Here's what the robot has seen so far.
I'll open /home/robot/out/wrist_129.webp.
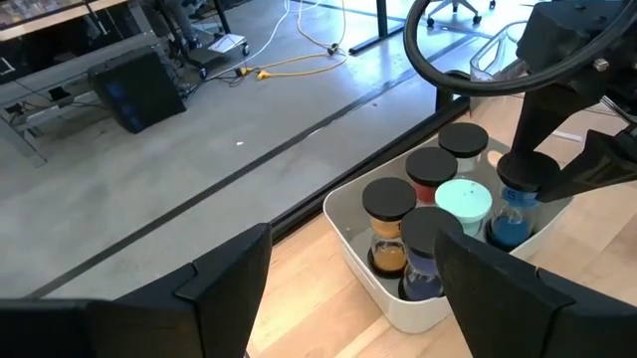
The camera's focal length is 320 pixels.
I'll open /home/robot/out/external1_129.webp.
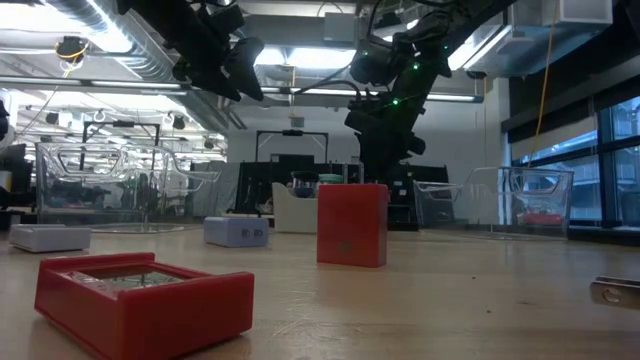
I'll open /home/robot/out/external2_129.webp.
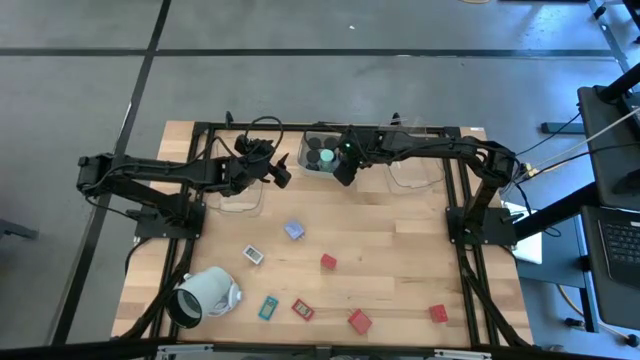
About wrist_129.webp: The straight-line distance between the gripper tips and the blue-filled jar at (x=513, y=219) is 0.266m.
